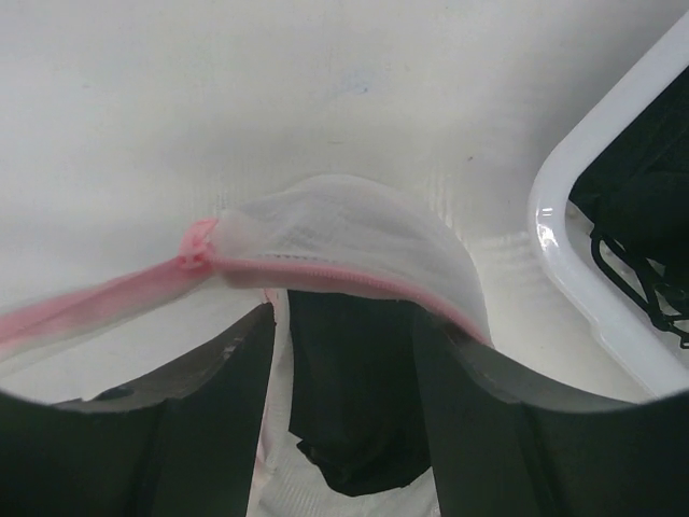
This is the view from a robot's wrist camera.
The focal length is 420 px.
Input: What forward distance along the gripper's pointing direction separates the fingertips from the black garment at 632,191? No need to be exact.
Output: 7cm ahead.
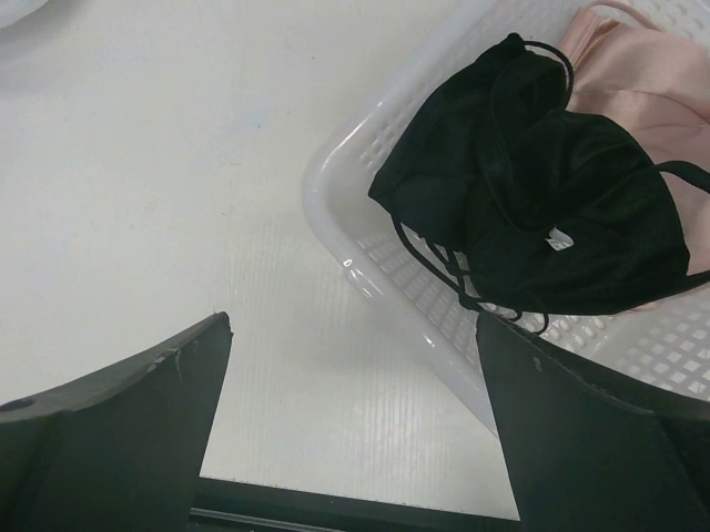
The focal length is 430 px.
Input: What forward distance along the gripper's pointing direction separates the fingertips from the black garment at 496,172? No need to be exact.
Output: 12cm ahead.
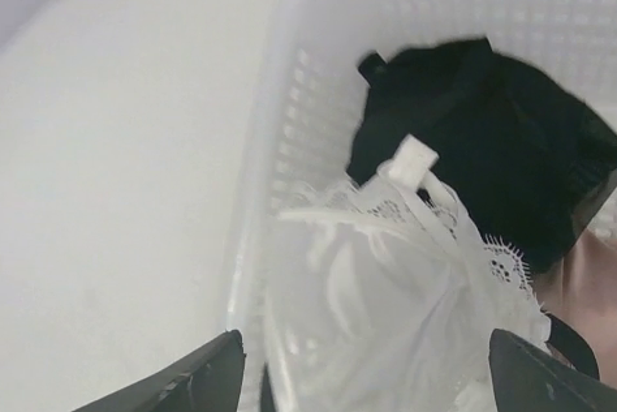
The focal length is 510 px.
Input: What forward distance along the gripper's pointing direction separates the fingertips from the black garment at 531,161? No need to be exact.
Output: 13cm ahead.
